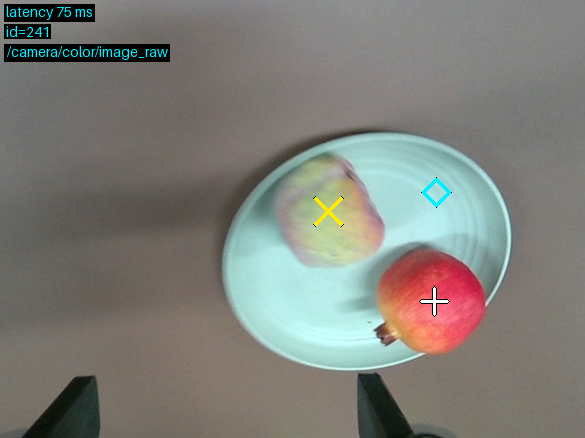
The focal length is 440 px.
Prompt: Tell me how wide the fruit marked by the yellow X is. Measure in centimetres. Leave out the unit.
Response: 6.0

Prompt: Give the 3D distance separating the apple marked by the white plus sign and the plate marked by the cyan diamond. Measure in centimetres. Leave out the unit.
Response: 8.4

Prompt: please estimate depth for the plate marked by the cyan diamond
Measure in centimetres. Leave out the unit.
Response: 33.8

